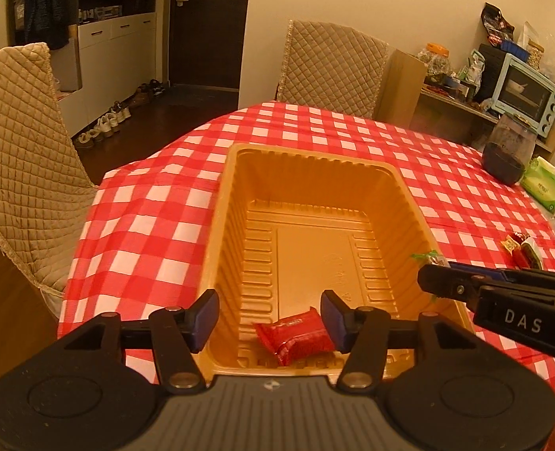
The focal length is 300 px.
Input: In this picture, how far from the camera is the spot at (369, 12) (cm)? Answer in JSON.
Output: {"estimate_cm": 107.9}
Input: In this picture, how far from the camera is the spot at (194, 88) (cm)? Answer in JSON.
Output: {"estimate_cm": 290.6}
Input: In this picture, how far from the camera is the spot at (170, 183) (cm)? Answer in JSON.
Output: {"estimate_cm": 37.0}
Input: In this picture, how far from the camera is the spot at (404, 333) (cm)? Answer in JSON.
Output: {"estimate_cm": 8.8}
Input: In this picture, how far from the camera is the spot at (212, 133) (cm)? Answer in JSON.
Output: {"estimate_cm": 50.1}
